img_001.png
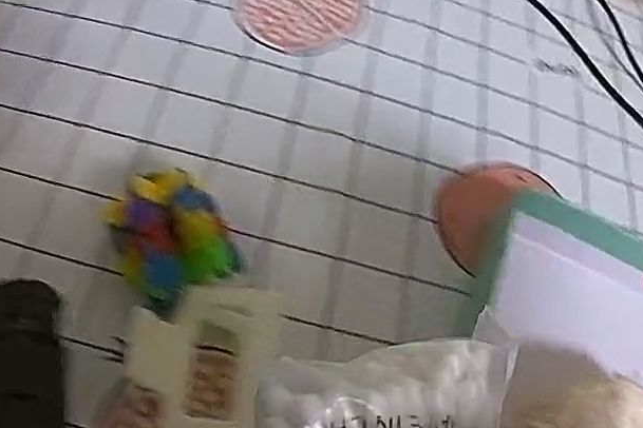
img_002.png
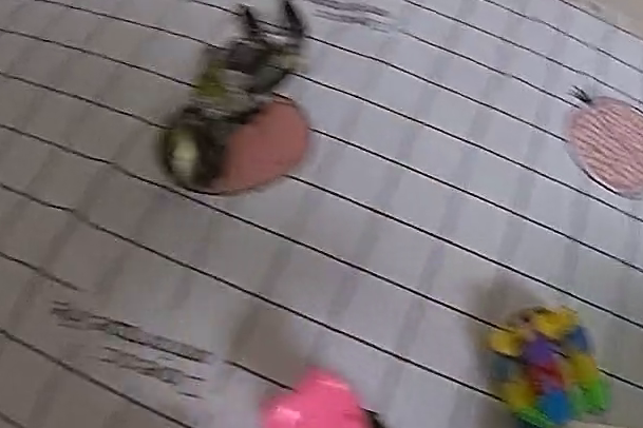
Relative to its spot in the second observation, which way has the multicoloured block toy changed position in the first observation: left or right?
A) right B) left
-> B) left
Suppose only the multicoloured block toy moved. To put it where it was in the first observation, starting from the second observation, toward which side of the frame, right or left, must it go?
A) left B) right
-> A) left
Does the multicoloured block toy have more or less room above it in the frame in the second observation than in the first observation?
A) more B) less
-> A) more
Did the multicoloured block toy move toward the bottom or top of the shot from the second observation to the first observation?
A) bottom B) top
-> B) top
